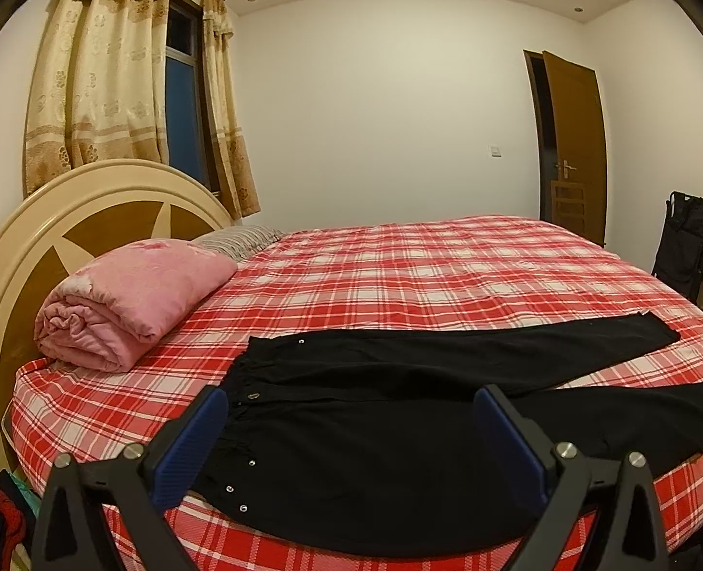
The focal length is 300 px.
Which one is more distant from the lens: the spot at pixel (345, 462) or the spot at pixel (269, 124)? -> spot at pixel (269, 124)
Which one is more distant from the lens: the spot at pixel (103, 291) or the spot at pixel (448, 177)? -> spot at pixel (448, 177)
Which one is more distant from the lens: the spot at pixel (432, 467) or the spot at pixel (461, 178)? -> spot at pixel (461, 178)
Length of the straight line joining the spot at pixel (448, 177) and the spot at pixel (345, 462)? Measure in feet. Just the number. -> 7.8
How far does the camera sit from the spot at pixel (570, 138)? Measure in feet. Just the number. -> 5.9
